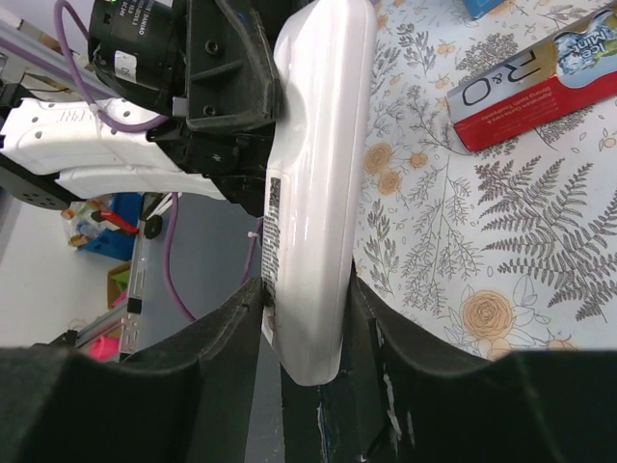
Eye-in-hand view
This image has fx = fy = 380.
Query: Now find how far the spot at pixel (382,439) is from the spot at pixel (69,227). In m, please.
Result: ~2.512 m
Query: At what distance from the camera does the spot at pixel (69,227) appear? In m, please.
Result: ~2.165 m
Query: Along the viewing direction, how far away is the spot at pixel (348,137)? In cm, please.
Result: ~11.2 cm
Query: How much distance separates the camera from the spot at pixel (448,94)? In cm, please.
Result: ~34.7 cm
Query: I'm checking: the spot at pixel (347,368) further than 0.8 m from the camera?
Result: no
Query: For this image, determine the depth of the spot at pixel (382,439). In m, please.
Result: ~0.077 m
